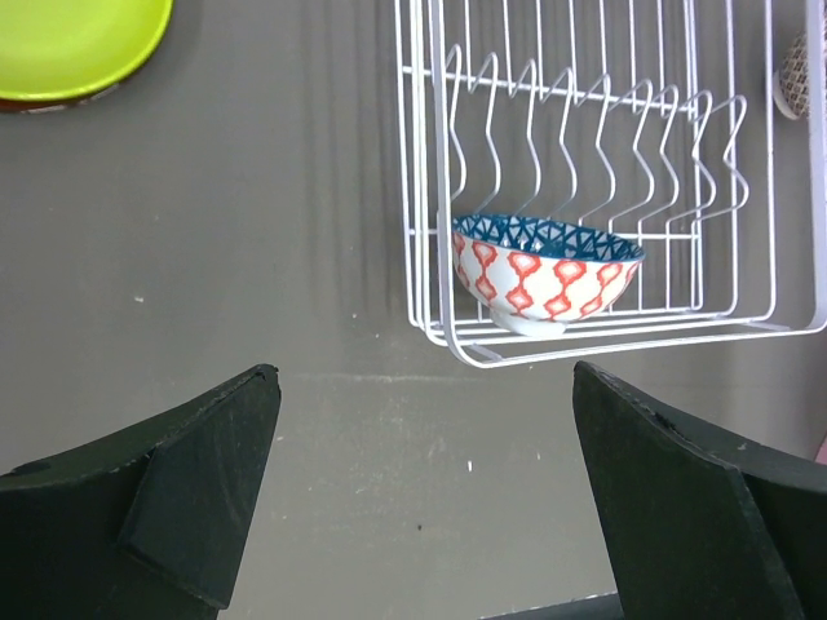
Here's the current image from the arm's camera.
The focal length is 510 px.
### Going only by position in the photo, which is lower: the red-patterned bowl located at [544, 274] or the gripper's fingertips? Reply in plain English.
In the photo, the gripper's fingertips appear lower than the red-patterned bowl located at [544, 274].

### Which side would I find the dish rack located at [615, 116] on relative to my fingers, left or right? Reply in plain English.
For alignment with the dish rack located at [615, 116], the direction of travel is right.

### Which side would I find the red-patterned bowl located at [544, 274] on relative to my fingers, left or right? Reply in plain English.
For alignment with the red-patterned bowl located at [544, 274], the direction of travel is right.

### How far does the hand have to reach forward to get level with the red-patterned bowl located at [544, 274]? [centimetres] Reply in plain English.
Moving straight along its axis, the tool tip reaches the level of the red-patterned bowl located at [544, 274] after 9.7 cm.

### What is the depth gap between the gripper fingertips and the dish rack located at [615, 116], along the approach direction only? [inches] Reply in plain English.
Along the gripper's pointing direction, the dish rack located at [615, 116] lies ahead of the fingertips by 12.4 in.

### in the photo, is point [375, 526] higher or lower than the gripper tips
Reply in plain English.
Point [375, 526] is lower in the photo.

